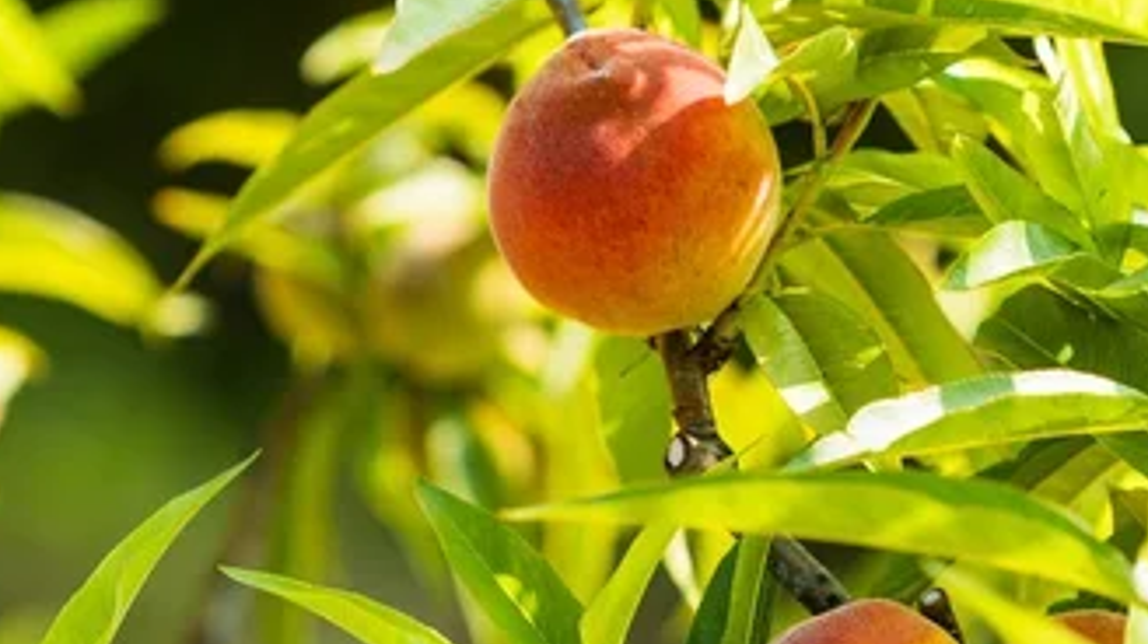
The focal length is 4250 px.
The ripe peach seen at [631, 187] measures 6.2 cm across.
